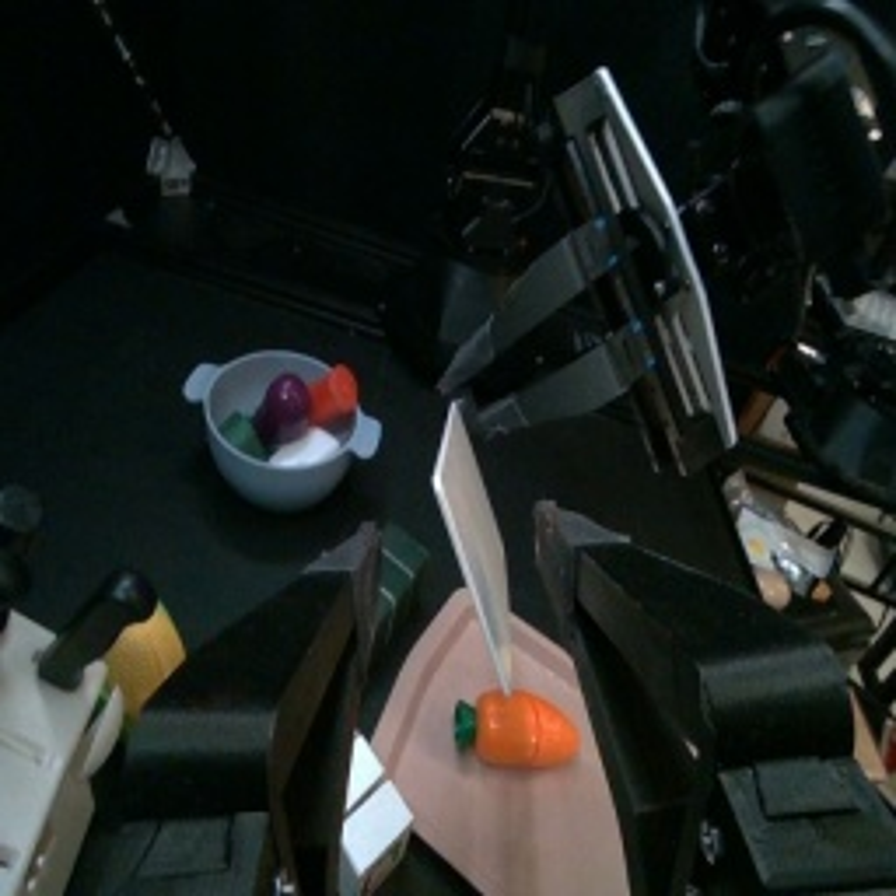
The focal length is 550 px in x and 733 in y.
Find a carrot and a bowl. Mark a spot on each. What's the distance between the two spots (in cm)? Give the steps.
Carrot: at (519, 729), depth ≈ 33.3 cm
Bowl: at (239, 383), depth ≈ 45.6 cm
Offset in the image plane ≈ 27.6 cm
Depth offset = 45.6 - 33.3 = 12.3 cm
Total distance = √(offset in the image plane² + depth offset²) = √(27.6² + 12.3²) = 30.2 cm
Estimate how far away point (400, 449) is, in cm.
52.2
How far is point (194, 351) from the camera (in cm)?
53.5
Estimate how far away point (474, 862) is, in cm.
30.4
